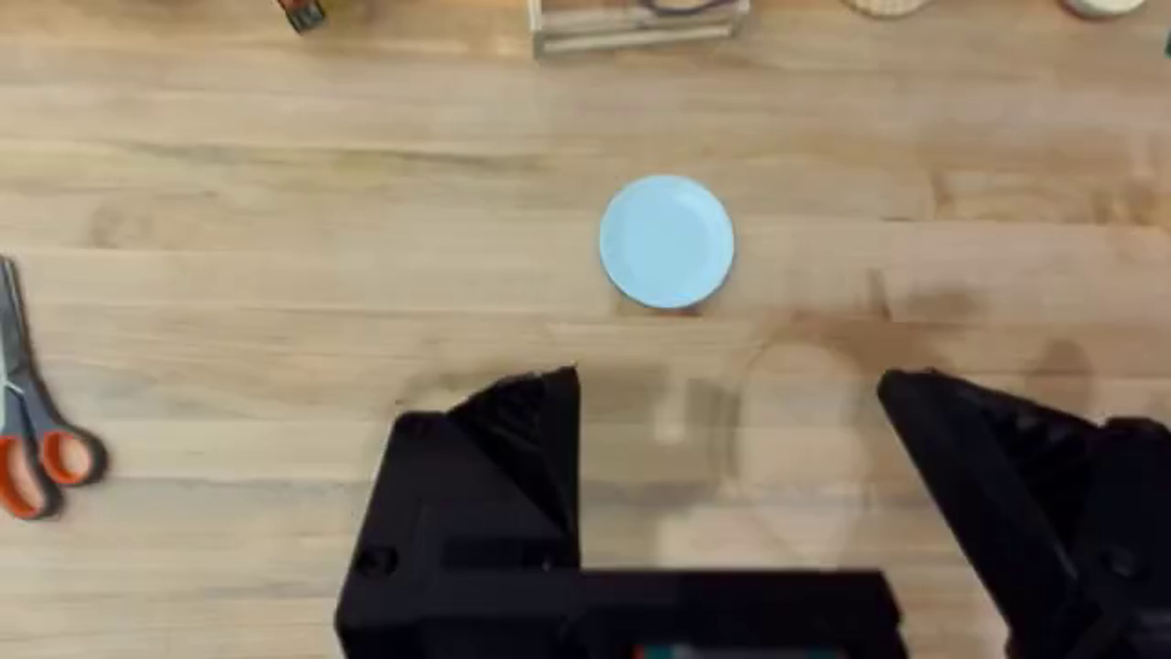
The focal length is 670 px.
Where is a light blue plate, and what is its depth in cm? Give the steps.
Position in the image: (668, 240)
Opposite edges: (667, 176), (667, 308)
Apparent span = 308 - 176 = 132 px
True span ≈ 11.4 cm
Distance = focal length × true span / apparent span = 670 × 11.4 / 132 = 57.9 cm
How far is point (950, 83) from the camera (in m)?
0.602
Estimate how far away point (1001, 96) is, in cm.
60.3
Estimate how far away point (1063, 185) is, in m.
0.595
